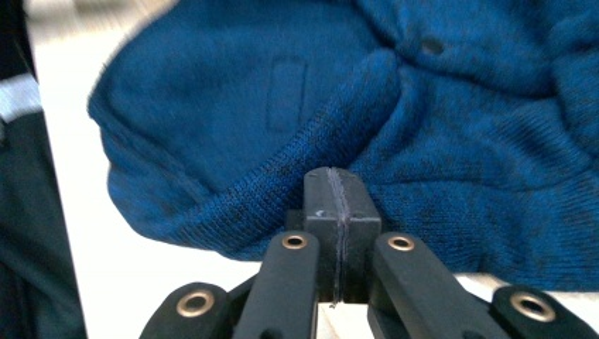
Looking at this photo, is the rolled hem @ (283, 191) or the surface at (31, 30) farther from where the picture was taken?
surface at (31, 30)
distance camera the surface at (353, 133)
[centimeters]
12.7
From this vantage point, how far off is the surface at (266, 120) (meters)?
0.149
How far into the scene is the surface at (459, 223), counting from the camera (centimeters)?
9.8
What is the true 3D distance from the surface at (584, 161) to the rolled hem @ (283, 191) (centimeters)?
10.6
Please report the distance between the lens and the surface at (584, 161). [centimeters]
10.7
